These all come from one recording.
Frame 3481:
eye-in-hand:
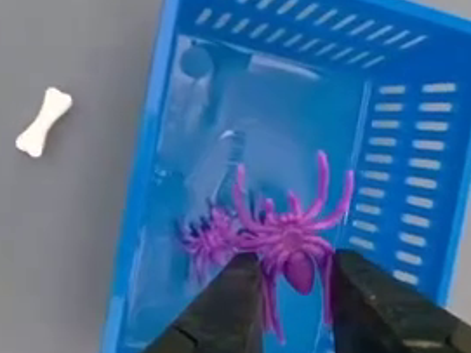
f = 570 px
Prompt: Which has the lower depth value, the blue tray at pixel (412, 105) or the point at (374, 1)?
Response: point at (374, 1)

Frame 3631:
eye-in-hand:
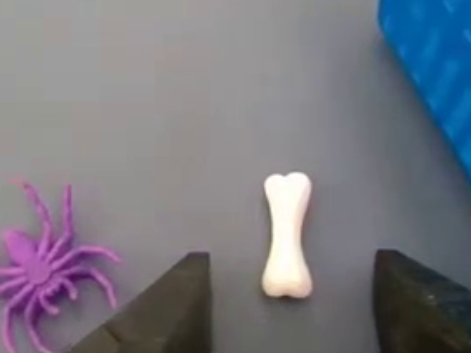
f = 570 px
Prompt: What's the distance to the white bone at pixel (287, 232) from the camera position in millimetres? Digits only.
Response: 111

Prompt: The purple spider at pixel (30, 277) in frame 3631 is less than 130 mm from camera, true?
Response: yes

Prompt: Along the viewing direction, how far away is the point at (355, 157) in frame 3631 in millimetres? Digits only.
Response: 123

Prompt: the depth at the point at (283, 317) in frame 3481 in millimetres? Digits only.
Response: 236

